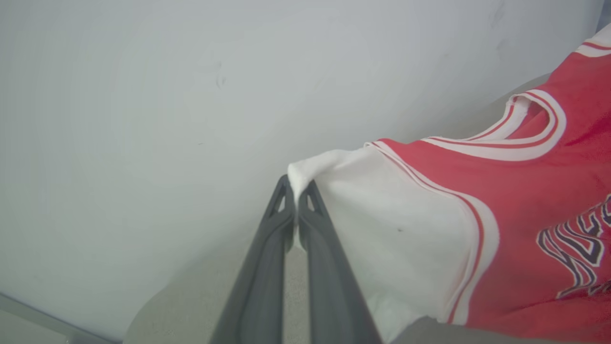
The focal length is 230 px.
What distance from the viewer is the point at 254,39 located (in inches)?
17.22

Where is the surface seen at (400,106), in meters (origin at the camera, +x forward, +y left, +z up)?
(0.598, -0.251, 0.152)

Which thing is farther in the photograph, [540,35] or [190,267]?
[540,35]

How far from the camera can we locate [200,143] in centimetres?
42.0

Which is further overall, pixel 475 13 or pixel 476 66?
pixel 476 66

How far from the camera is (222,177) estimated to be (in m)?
0.451

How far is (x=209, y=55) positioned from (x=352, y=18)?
29.3 cm

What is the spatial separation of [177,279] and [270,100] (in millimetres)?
379

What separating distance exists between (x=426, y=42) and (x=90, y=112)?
2.243ft

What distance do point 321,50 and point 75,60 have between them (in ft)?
1.453

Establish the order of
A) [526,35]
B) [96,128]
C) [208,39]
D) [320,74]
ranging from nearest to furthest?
[96,128] < [208,39] < [320,74] < [526,35]

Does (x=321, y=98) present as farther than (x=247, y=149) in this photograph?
Yes

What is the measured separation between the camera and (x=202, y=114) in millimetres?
413

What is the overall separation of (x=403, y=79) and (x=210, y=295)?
0.605m

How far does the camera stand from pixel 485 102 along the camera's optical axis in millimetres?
660

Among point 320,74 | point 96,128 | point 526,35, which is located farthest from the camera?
point 526,35

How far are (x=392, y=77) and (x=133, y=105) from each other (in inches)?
21.13

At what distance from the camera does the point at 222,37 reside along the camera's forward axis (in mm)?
422

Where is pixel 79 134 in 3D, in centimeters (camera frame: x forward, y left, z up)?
(36.0, 36.1, 5.0)

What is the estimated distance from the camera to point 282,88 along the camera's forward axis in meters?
0.464

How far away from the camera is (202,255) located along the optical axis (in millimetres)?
449

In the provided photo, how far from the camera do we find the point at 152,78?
0.389 m

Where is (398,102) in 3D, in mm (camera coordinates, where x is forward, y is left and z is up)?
(591, -243, 159)
